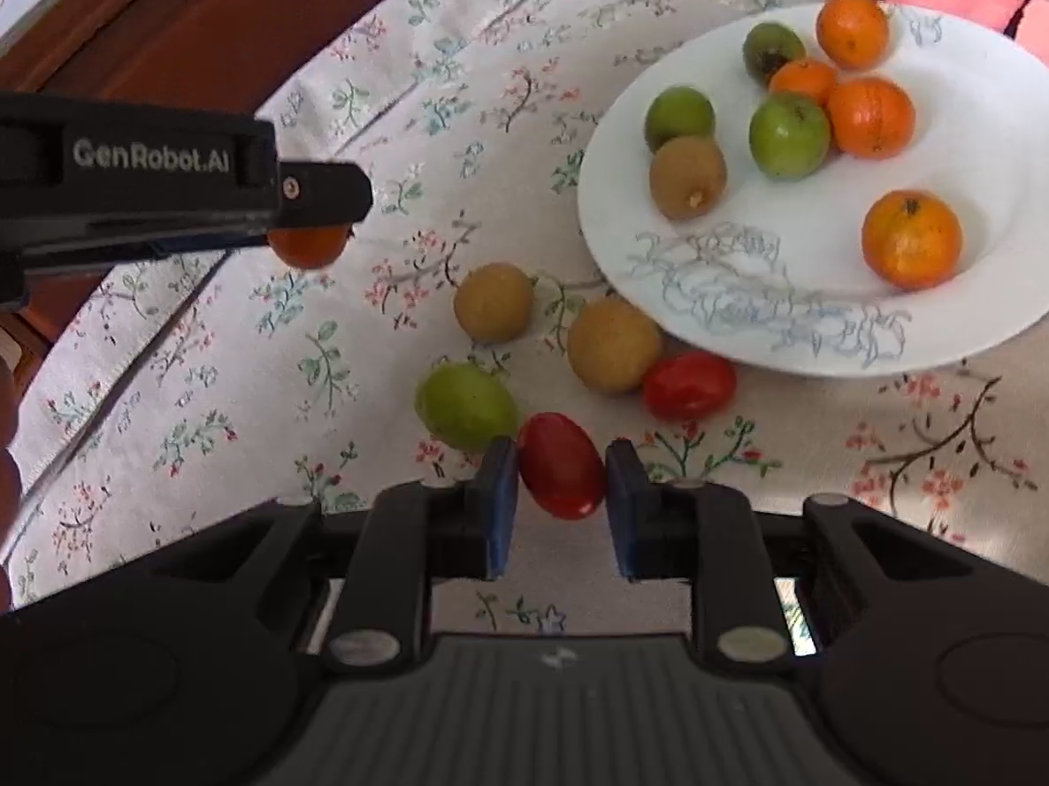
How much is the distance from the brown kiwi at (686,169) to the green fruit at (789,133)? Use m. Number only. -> 0.038
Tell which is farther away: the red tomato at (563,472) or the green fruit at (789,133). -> green fruit
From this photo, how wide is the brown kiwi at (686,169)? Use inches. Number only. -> 1.1
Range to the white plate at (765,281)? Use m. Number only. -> 0.204
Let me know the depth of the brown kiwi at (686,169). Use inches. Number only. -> 8.8
